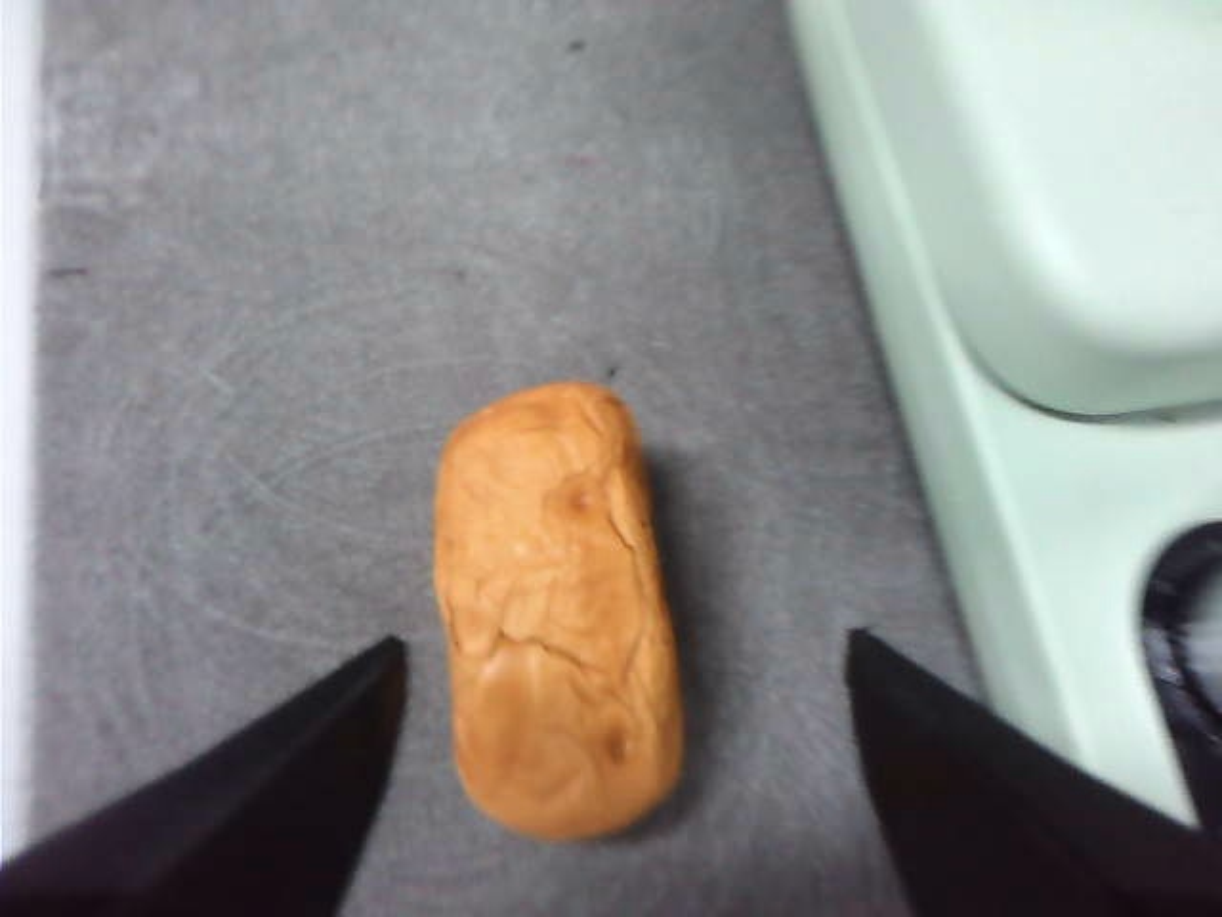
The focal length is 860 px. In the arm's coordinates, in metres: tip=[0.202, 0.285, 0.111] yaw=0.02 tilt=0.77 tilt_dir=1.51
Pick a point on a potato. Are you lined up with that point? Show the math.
Potato: at (558, 602)
Spot straight below the gripper: (610, 697)
Gap right in the image: about -0.011 m
Gap up in the image: about 0.016 m
Image right, in the arm's axes = (cos(yaw), sin(yaw)) = (cos(0.02), sin(0.02)) = (1.000, 0.020)
Image up, in the arm's axes = (-sin(yaw), cos(yaw)) = (-0.020, 1.000)
Move = gap right * image right + gap up * image up = -0.011 * (1.000, 0.020) + 0.016 * (-0.020, 1.000) = (-0.011, 0.016) m
Target = tip + move = (0.202, 0.285) + (-0.011, 0.016) = (0.191, 0.301) m
Length of the move = sqrt((-0.011)^2 + 0.016^2) = 0.019 m
Lined up (within 0.02 m)? 0.019 < 0.02, so yes
